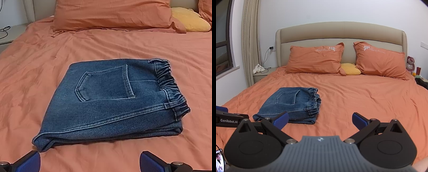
> Estimate how far from the lens the spot at pixel (x=171, y=101) is.
a) 121 centimeters b) 40 centimeters c) 58 centimeters d) 84 centimeters
b
> Which is closer: the spot at pixel (x=139, y=86), the yellow cushion at (x=190, y=20)?
a) the spot at pixel (x=139, y=86) b) the yellow cushion at (x=190, y=20)
a
> At what distance from the camera does the spot at pixel (x=140, y=94) appear?
a) 21 centimeters b) 43 centimeters c) 5 centimeters d) 10 centimeters
b
> What's the range from the camera to the spot at pixel (x=160, y=10)?
a) 92 centimeters b) 173 centimeters
a
> is the spot at pixel (x=30, y=135) closer than 20 centimeters to the camera
a) No b) Yes
a
> Which is closer: the spot at pixel (x=29, y=114), the spot at pixel (x=152, y=104)?
a) the spot at pixel (x=29, y=114) b) the spot at pixel (x=152, y=104)
b
